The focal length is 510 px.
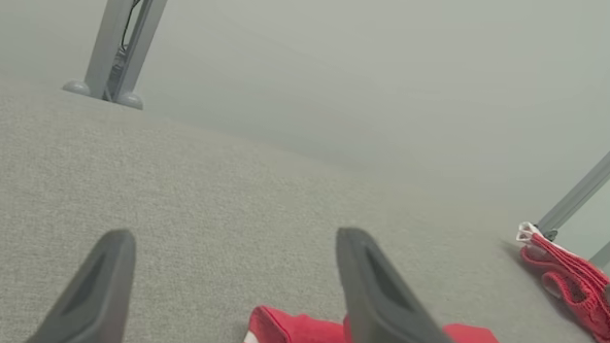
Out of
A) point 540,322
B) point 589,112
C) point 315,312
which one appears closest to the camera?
point 315,312

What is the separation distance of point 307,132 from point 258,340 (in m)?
0.647

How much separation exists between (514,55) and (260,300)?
0.773 meters

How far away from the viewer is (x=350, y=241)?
0.325ft

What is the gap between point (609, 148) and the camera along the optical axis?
3.724 feet

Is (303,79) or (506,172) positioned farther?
(506,172)

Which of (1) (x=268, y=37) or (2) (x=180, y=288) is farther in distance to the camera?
(1) (x=268, y=37)

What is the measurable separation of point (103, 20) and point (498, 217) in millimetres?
589

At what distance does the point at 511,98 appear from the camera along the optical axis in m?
0.973

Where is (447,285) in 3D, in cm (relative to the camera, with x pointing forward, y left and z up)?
(44.7, -12.2, -9.9)

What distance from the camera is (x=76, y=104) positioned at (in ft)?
1.374

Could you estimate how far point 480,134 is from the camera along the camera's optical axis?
100.5cm

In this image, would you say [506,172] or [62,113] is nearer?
[62,113]

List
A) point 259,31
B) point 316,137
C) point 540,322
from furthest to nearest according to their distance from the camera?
point 316,137
point 259,31
point 540,322

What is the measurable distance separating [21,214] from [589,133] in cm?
110.7

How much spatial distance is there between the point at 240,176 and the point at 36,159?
16.9 cm

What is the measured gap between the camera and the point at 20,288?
0.227 metres

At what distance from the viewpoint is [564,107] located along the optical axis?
1.023 meters

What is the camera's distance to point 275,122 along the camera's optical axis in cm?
85.8

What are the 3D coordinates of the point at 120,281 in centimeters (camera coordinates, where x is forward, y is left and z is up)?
(8.8, 3.4, -2.0)

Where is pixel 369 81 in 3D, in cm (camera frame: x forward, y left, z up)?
(86.4, -10.3, 14.7)

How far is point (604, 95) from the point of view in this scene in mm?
1034

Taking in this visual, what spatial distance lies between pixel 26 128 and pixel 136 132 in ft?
0.314
